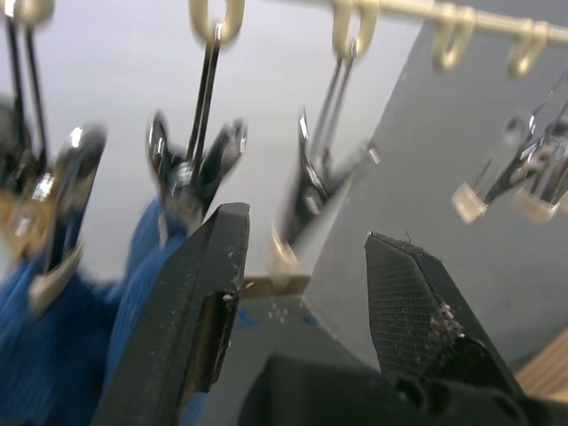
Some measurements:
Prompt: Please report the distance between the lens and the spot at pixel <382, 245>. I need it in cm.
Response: 9.7 cm

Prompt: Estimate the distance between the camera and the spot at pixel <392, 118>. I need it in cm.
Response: 86.6 cm

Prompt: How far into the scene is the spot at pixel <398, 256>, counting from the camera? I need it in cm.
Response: 8.7 cm

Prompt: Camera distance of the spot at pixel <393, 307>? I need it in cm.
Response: 8.2 cm

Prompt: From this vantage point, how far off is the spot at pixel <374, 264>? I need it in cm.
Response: 9.6 cm

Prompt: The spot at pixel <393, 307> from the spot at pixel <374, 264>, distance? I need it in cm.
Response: 1.6 cm

